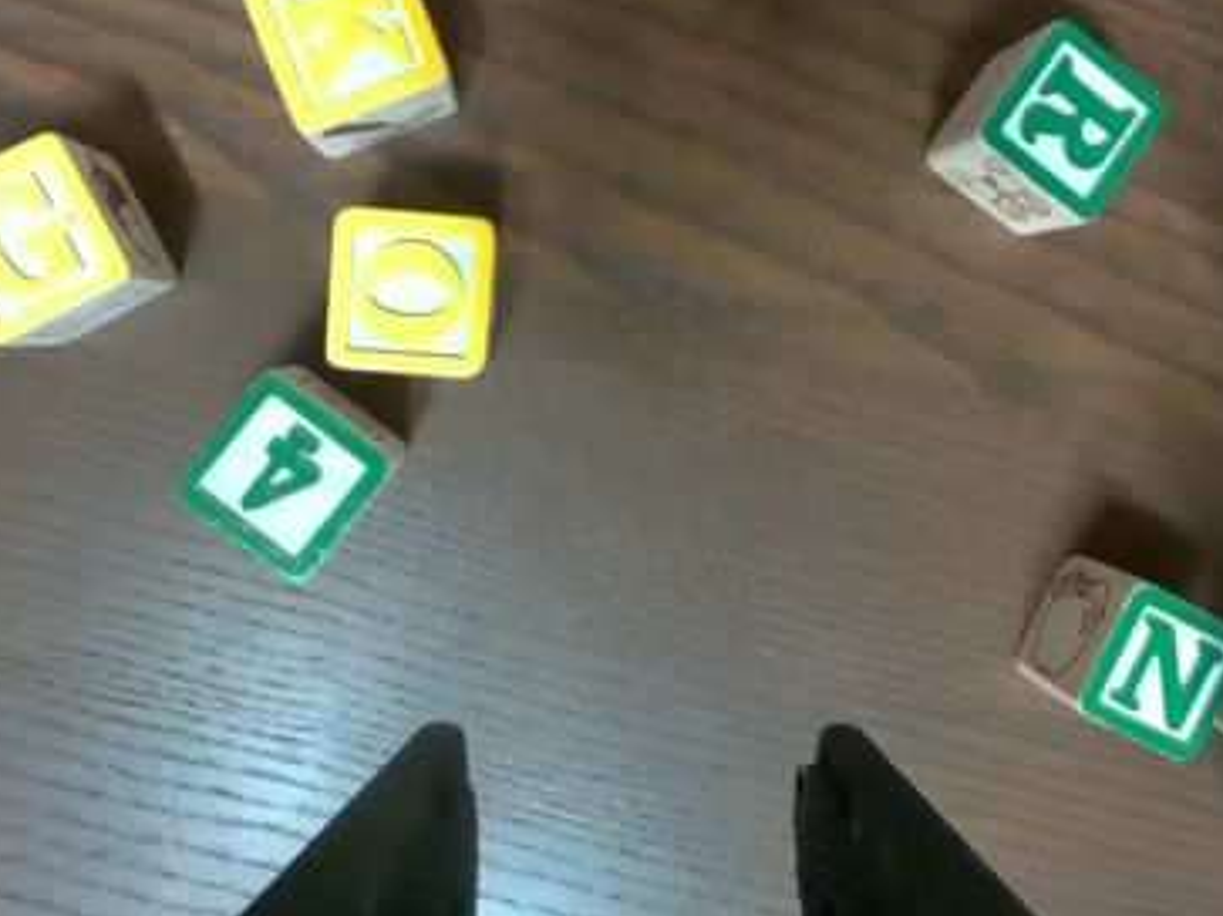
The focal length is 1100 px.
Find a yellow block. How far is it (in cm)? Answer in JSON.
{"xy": [412, 260], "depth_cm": 20.4}
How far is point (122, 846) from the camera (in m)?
0.23
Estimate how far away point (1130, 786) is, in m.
0.26
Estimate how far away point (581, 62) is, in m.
0.23
